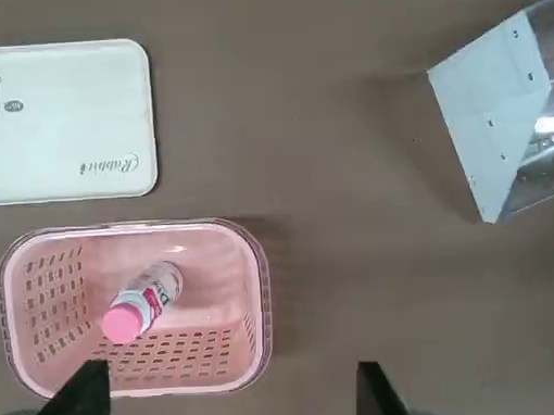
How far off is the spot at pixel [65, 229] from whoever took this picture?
Approximately 0.451 m

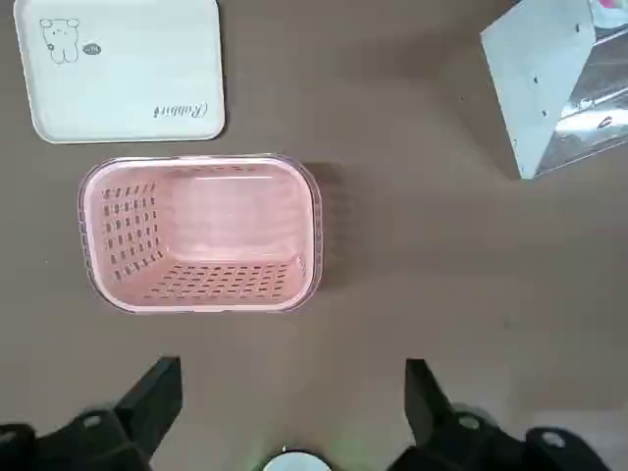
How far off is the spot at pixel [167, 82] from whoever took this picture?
Approximately 0.593 m

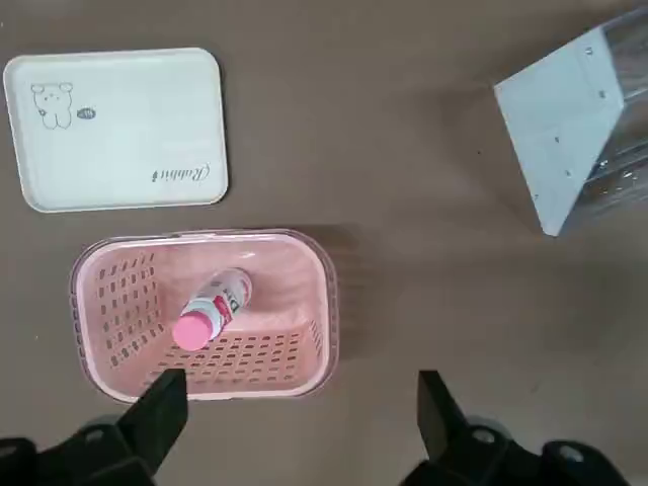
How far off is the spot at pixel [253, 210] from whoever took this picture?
Approximately 0.597 m

